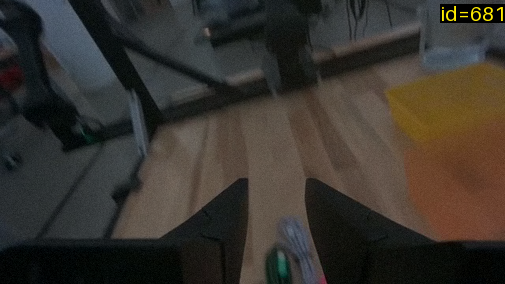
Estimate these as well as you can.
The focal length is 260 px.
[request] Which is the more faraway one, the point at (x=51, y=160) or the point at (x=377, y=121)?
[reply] point at (x=51, y=160)
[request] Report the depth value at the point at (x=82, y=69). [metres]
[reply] 3.783
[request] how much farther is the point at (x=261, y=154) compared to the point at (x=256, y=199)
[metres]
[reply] 0.076
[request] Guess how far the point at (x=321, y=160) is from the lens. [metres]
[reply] 0.407
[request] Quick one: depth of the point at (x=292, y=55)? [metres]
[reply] 0.580
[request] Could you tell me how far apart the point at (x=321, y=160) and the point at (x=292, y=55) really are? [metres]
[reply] 0.285
